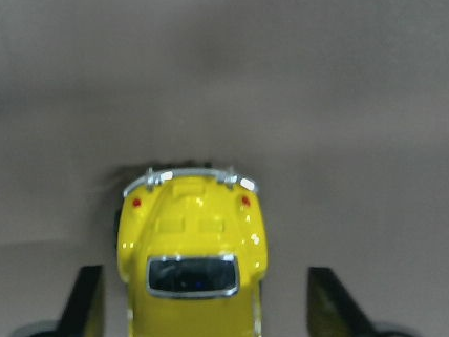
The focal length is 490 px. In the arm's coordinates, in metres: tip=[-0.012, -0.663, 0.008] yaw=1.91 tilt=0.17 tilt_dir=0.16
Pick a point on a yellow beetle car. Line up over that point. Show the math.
Yellow beetle car: at (191, 245)
Where the gripper would land: (203, 290)
Offset right in the image ≈ -0.004 m
Offset up in the image ≈ 0.025 m
Image right, in the arm's axes = (cos(yaw), sin(yaw)) = (cos(1.91), sin(1.91)) = (-0.333, 0.943)
Image up, in the arm's axes = (-sin(yaw), cos(yaw)) = (-0.943, -0.333)
Move = offset right · image right + offset up · image up = -0.004 · (-0.333, 0.943) + 0.025 · (-0.943, -0.333) = (-0.022, -0.012) m
Goal = tip + move = (-0.012, -0.663) + (-0.022, -0.012) = (-0.034, -0.675) m
Length of the move = √((-0.022)² + (-0.012)²) = 0.025 m
Lined up before the move (within 0.02 m)? 0.025 ≥ 0.02, so no
